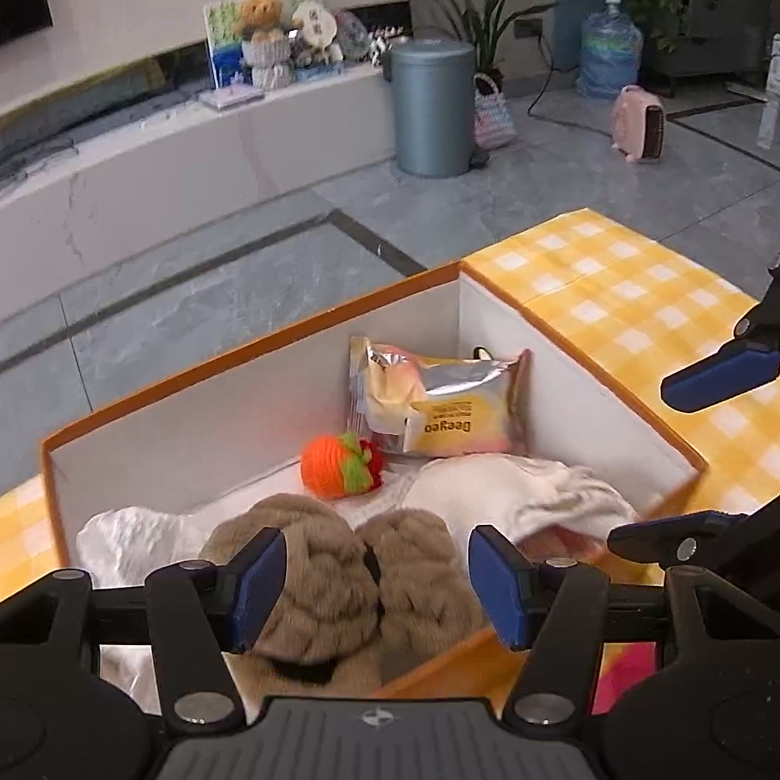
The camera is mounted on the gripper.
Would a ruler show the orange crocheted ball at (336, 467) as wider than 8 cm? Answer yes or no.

No.

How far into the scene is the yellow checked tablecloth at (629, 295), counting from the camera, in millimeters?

Around 520 mm.

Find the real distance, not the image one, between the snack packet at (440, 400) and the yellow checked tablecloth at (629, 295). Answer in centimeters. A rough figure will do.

Around 29 cm.

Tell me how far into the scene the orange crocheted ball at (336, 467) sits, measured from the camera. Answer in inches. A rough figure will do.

Around 14 in.

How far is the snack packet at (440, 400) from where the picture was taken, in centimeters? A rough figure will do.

Around 35 cm.

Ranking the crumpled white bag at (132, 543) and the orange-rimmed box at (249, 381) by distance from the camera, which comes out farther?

The orange-rimmed box.

